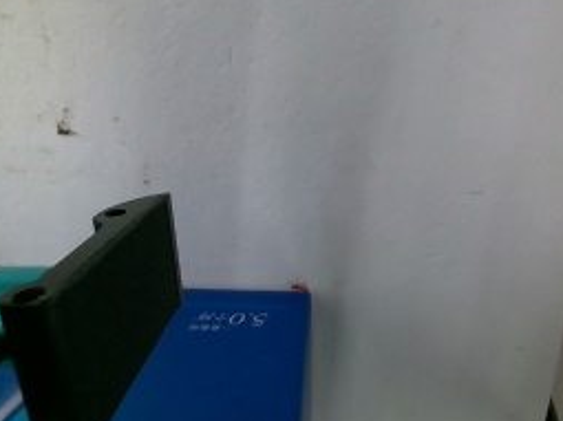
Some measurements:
Camera distance of the spot at (515, 214) (inches)? That's 9.1 inches.
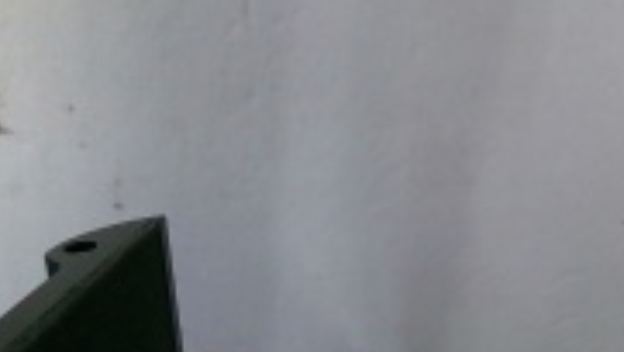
Camera distance of the spot at (405, 253) (inches)? That's 9.4 inches.
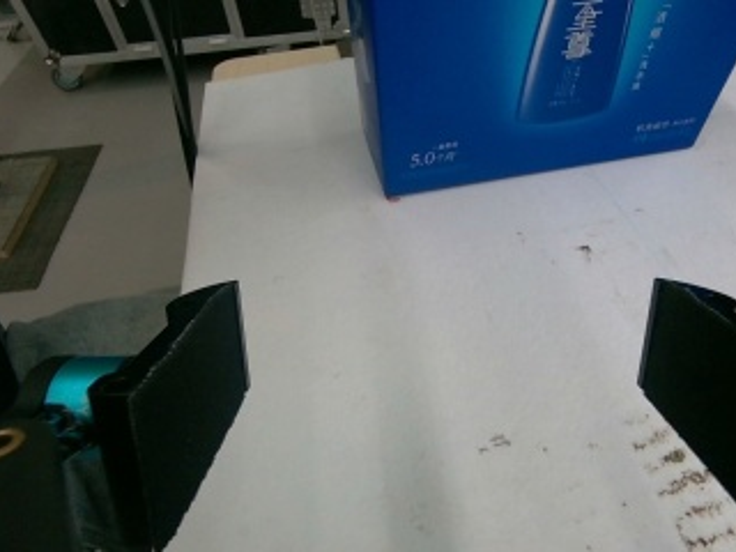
Camera distance of the spot at (665, 51) (inches)? That's 13.7 inches.
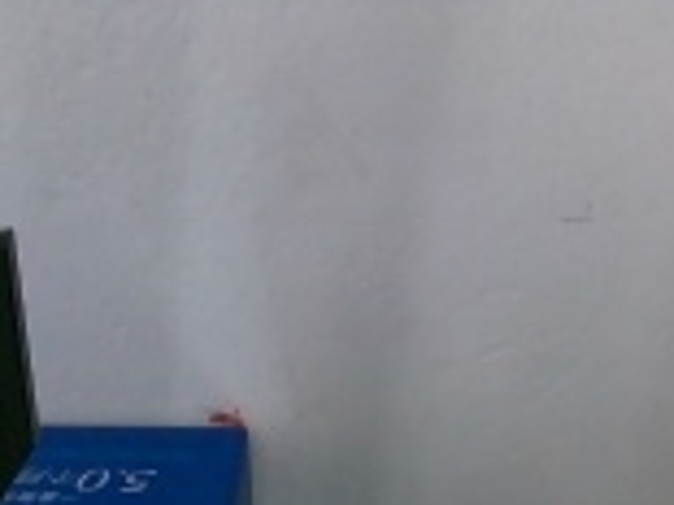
Camera distance of the spot at (241, 150) (inches)? That's 8.9 inches.
